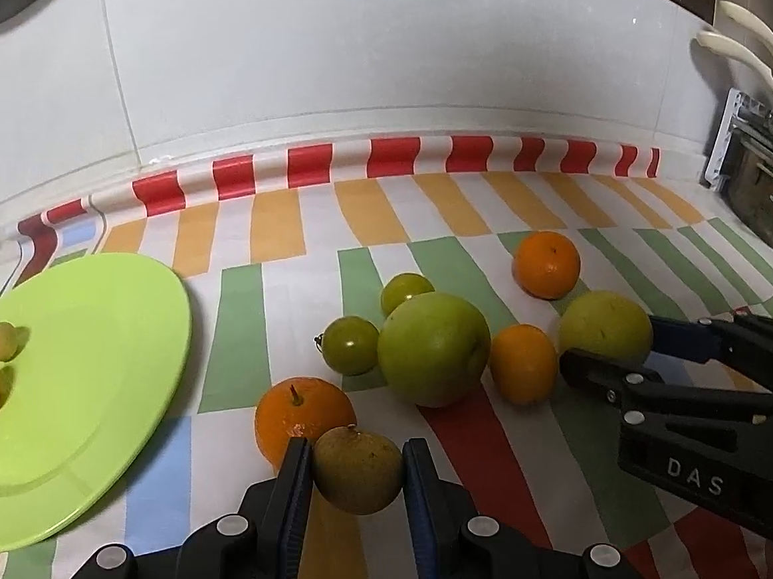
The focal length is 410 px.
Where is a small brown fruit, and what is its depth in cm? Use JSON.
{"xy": [355, 465], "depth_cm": 10.7}
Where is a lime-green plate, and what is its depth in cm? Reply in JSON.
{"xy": [86, 391], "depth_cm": 18.8}
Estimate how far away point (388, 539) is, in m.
0.144
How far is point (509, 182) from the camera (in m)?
0.344
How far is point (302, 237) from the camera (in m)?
0.283
